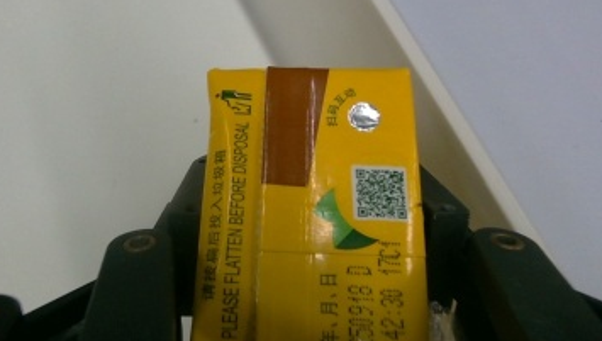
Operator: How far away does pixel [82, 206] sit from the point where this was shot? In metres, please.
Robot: 0.166 m
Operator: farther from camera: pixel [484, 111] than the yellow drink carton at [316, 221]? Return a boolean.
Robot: true
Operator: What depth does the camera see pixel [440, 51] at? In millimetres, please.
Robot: 200 mm
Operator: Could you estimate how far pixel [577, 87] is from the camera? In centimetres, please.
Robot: 19.9 cm
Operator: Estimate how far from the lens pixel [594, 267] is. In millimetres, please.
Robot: 175 mm
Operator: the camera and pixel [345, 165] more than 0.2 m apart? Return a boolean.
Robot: false
